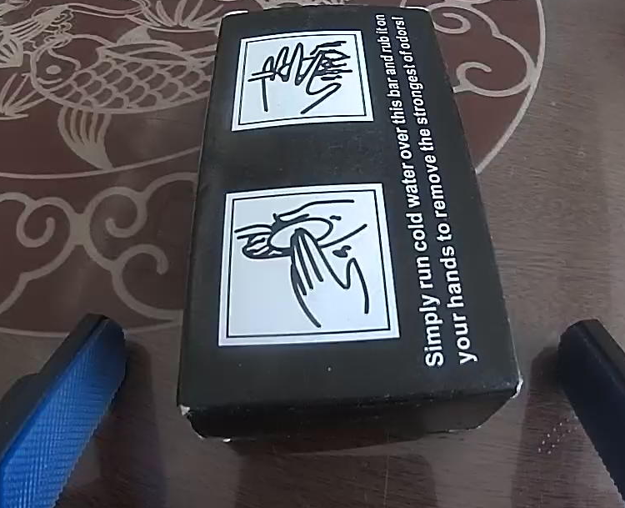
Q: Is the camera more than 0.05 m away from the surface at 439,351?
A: yes
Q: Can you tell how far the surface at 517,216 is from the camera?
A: That's 13.1 cm.
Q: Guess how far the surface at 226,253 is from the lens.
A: About 9.2 cm.
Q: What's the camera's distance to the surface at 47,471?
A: I'd estimate 7.8 cm.
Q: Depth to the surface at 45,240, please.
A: Estimated at 13.2 cm.
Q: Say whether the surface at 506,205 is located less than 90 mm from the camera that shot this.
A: no
